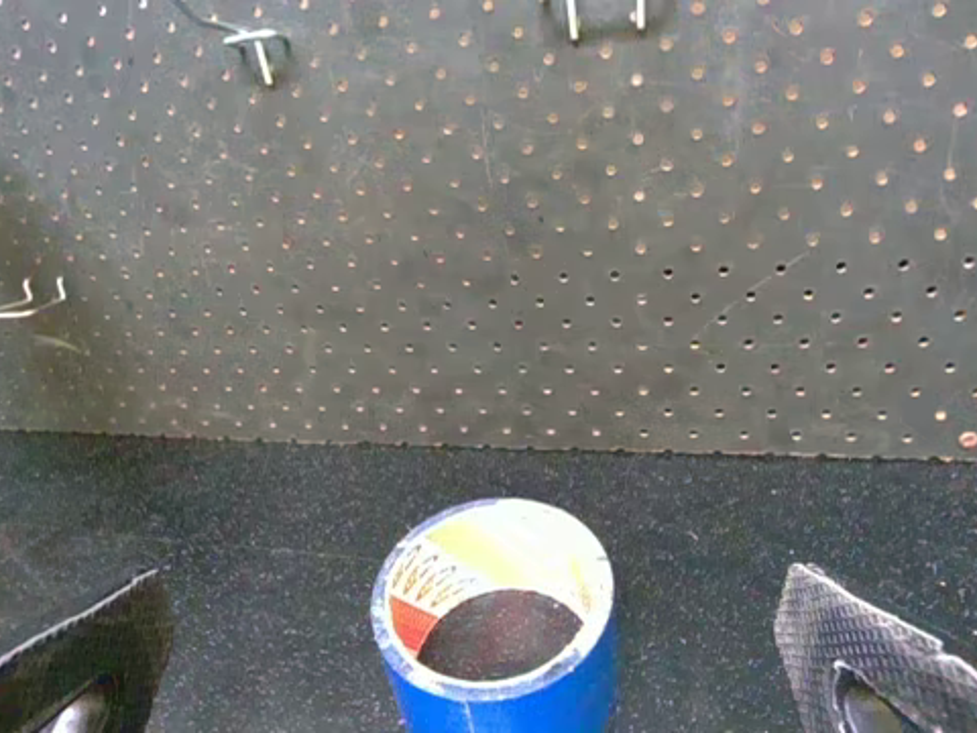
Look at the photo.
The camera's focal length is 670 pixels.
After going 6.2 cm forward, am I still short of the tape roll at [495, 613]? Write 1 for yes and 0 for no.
1
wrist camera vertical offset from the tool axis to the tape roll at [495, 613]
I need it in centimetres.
down 15.4 cm
